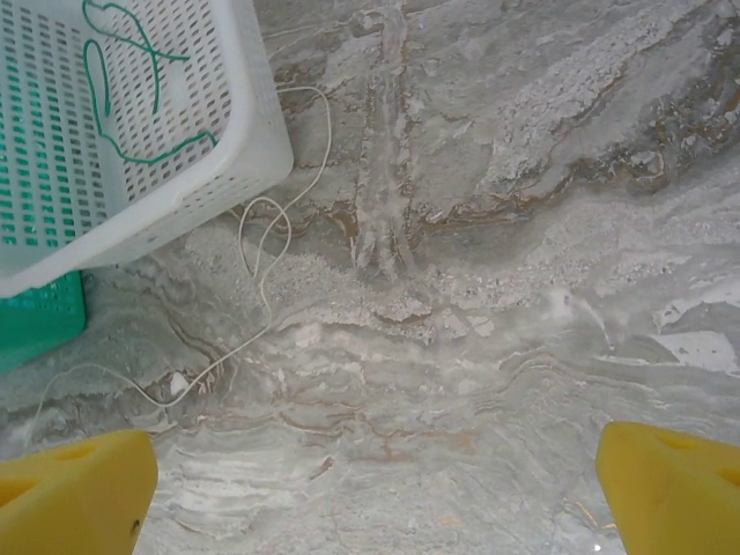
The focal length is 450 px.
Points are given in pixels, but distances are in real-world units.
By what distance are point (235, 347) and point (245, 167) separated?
147mm

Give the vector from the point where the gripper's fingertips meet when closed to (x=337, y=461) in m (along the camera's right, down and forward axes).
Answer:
(-0.024, 0.089, 0.212)

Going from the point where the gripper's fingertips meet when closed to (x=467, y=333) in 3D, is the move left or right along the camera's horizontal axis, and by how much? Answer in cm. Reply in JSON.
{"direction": "right", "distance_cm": 5.8}

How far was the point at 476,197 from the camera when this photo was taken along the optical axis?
0.932 ft

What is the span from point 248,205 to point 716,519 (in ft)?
1.140

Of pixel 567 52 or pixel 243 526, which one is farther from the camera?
pixel 243 526

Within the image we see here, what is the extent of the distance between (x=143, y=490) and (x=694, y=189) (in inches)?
10.81

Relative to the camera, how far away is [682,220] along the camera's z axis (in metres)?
0.236

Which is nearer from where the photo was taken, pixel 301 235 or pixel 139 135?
pixel 301 235

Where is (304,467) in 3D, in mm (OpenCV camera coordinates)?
(-47, 133, 316)

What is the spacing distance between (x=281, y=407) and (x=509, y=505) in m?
0.166

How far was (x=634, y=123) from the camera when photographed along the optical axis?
250mm

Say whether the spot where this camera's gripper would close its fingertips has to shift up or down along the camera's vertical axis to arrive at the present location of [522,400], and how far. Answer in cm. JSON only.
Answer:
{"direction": "down", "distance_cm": 3.5}

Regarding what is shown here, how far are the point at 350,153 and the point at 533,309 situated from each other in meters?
0.167

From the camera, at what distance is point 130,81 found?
1.428ft

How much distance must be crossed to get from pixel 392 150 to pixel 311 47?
0.119 meters

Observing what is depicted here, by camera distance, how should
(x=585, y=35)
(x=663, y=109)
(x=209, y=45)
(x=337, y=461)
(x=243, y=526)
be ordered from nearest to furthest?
(x=663, y=109)
(x=585, y=35)
(x=337, y=461)
(x=243, y=526)
(x=209, y=45)

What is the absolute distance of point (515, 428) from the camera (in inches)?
10.23

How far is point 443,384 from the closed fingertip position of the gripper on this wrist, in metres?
0.195

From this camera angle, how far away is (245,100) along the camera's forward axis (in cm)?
23.4

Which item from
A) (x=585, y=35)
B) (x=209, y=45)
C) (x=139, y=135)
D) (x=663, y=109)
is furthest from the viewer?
(x=139, y=135)

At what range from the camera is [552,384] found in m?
0.254

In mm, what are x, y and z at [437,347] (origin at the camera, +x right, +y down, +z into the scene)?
(42, 44, 284)

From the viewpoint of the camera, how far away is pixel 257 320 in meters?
0.347

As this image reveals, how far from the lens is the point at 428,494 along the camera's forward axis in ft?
0.909

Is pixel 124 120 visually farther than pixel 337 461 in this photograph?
Yes

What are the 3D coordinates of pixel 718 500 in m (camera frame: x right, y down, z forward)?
(0.049, 0.031, 0.063)
